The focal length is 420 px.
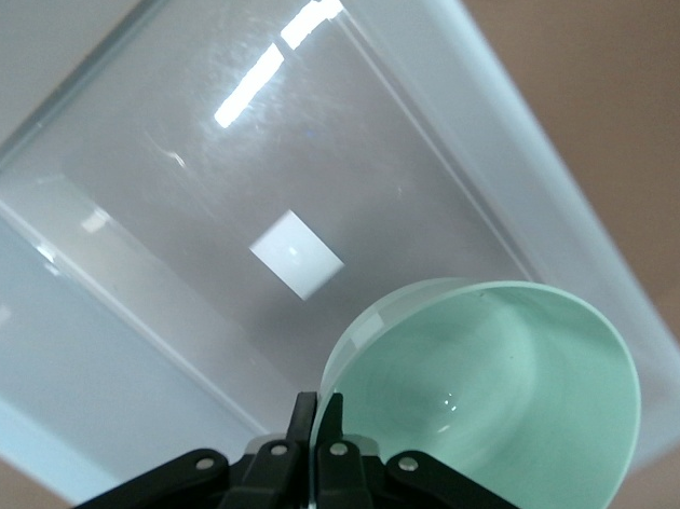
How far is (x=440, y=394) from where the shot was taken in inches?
7.39

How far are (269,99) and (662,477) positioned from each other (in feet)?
1.331

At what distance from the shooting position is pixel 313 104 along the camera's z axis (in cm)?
22.9

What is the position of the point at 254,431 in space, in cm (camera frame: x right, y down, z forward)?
(-6.0, 12.4, 29.0)

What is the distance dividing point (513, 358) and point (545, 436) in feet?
0.107

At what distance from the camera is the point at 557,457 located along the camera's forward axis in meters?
0.161

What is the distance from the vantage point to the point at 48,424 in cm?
22.6

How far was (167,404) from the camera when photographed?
0.257 meters

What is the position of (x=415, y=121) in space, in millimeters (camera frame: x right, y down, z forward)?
(42, -74, 234)

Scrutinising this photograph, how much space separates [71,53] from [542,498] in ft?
0.959

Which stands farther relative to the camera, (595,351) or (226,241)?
(226,241)

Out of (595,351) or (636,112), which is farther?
(636,112)

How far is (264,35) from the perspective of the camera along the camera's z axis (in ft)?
0.714

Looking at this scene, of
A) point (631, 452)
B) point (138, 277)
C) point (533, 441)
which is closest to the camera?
point (631, 452)

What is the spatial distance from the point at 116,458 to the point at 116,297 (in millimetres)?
92

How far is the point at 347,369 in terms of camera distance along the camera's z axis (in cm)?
13.5

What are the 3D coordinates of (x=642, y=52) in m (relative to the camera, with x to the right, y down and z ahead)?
(0.169, -0.113, 0.230)

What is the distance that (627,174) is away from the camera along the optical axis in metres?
0.250

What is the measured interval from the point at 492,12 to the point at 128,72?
0.195 m

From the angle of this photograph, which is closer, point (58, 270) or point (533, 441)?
point (533, 441)

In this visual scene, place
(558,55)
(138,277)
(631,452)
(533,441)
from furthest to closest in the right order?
(138,277), (558,55), (533,441), (631,452)

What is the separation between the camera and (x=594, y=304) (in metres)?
0.276

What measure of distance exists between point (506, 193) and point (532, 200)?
0.017 metres
